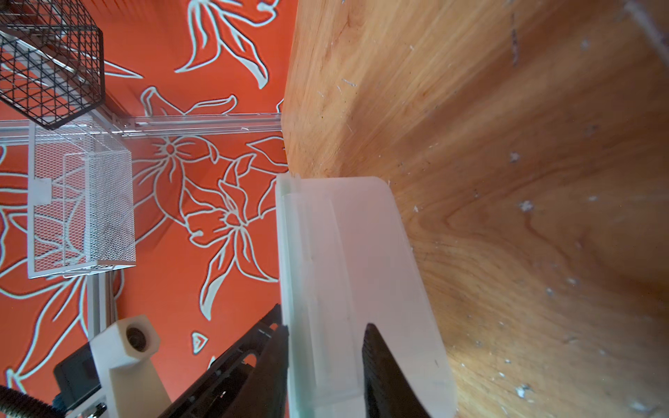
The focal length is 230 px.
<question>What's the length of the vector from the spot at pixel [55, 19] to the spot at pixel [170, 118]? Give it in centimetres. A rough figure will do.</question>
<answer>29 cm</answer>
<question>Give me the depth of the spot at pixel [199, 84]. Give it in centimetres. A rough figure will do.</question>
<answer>50 cm</answer>
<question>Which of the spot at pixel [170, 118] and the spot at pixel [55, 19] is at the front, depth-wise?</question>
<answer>the spot at pixel [55, 19]</answer>
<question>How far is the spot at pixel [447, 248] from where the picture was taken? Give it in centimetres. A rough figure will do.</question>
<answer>13 cm</answer>
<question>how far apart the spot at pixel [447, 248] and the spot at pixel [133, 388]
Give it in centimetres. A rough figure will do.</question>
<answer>21 cm</answer>
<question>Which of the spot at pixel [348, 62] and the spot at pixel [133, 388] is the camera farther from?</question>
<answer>the spot at pixel [348, 62]</answer>
